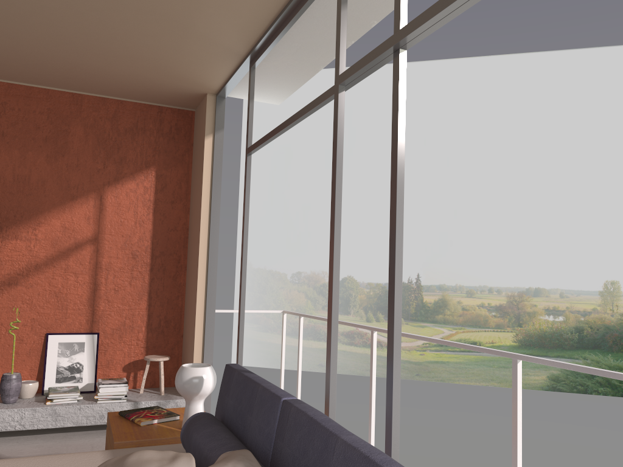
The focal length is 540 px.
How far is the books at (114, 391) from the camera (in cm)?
488.2
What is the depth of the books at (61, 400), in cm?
474.0
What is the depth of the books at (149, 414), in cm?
315.1
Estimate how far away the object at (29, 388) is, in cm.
480.0
